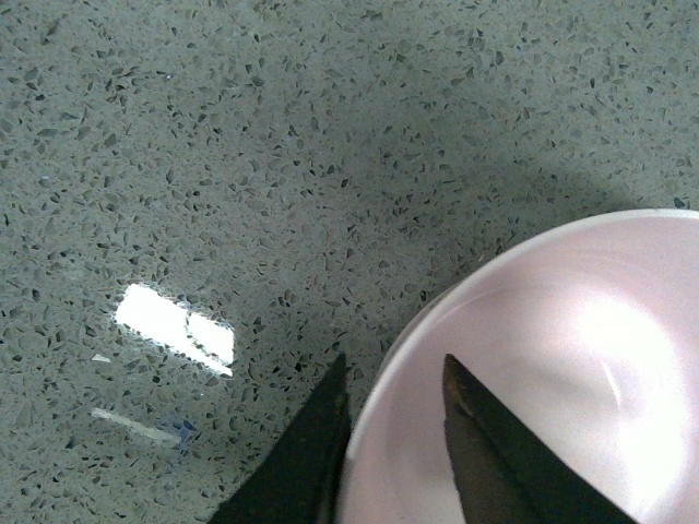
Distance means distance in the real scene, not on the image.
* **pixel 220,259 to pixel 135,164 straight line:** 3.2 centimeters
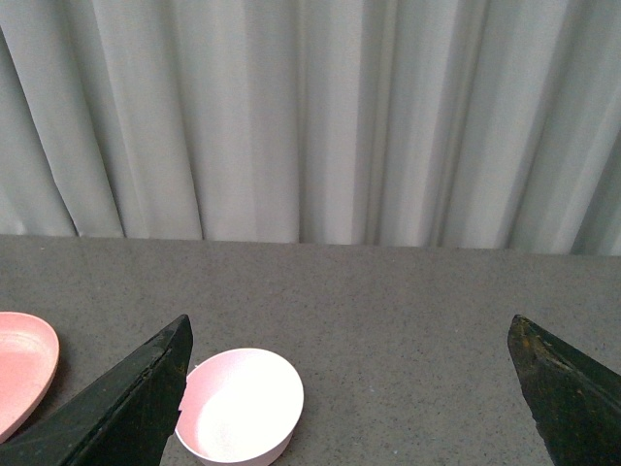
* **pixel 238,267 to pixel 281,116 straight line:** 24.4 centimeters
